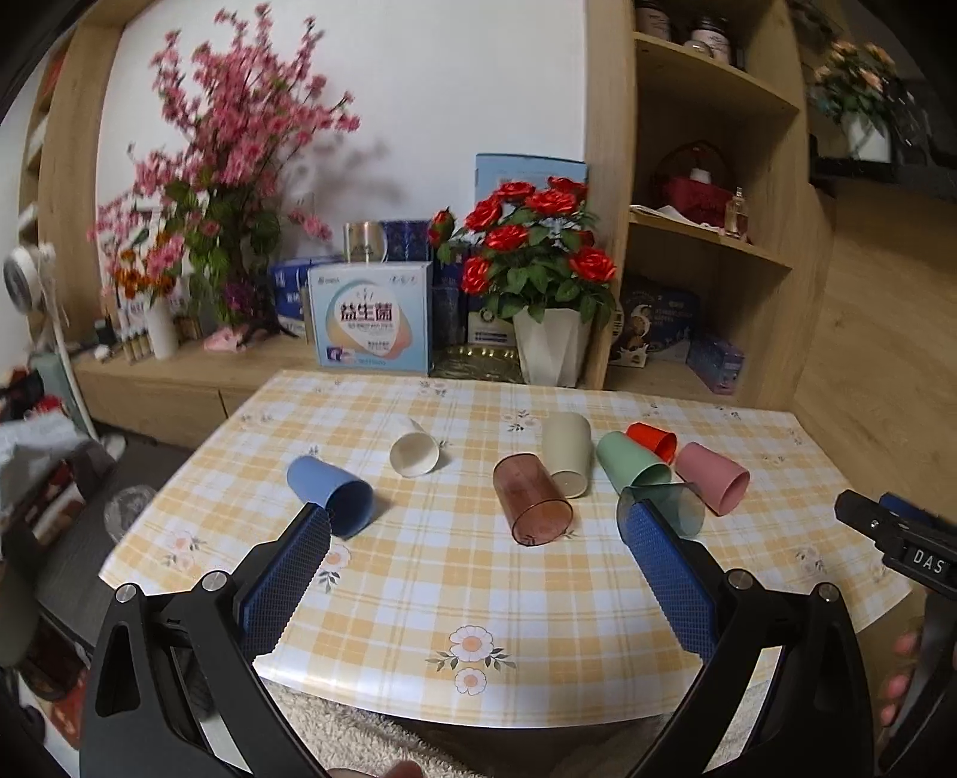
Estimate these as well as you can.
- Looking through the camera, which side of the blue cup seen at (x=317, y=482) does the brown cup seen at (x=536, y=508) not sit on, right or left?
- left
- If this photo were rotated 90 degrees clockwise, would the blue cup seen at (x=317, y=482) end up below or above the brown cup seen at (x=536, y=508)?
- above
